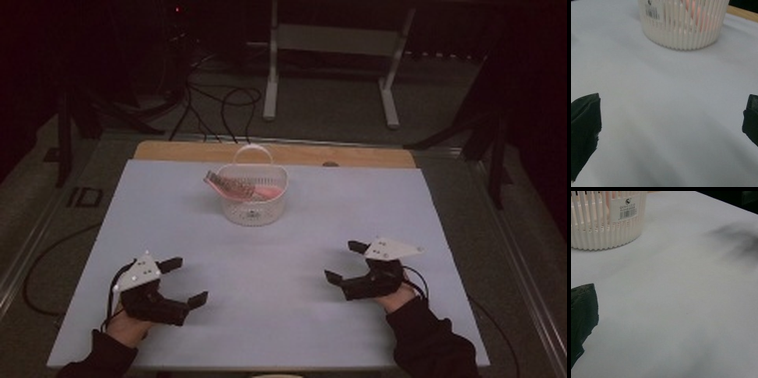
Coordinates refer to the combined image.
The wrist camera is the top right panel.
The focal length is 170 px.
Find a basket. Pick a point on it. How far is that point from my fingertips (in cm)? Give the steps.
Where the fingertips would meet: at (668, 103), depth ≈ 11.2 cm
Basket: at (682, 21), depth ≈ 23.6 cm
Ahead = object depth − fingertip depth = 23.6 − 11.2 = 12.4 cm
Right of the fingertips ≈ 3.0 cm
Down from the fingertips ≈ -10.7 cm
Distance = √(ahead² + right² + down²) = √(12.4² + 3.0² + (-10.7)²) = 16.7 cm
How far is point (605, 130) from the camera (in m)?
0.180
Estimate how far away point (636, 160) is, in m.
0.156
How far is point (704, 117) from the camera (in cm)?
18.6
